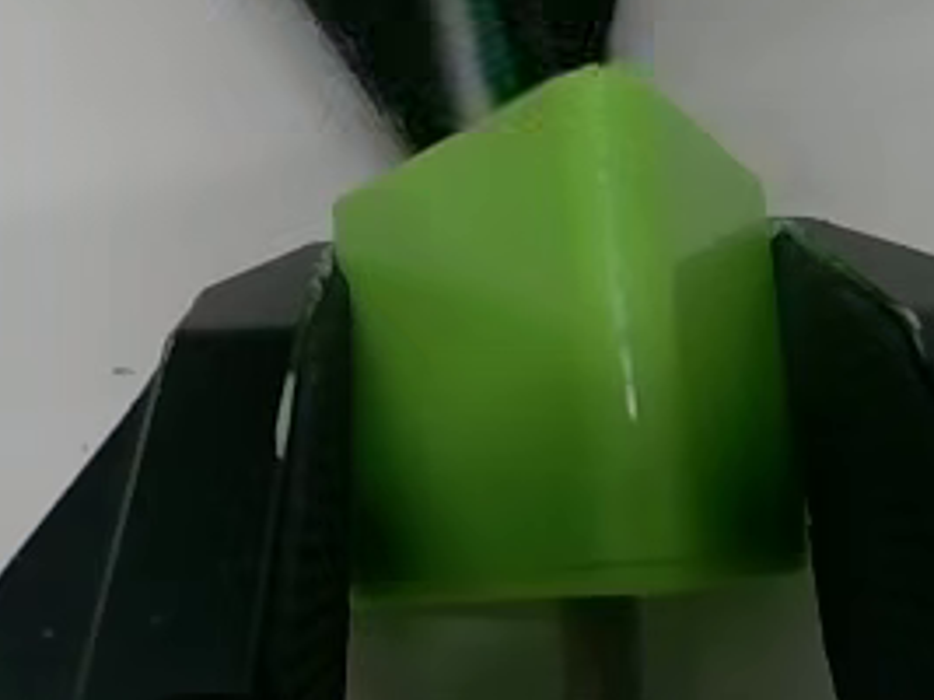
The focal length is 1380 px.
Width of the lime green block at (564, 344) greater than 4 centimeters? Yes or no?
No.
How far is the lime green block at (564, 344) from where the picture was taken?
I'd estimate 0.079 meters.
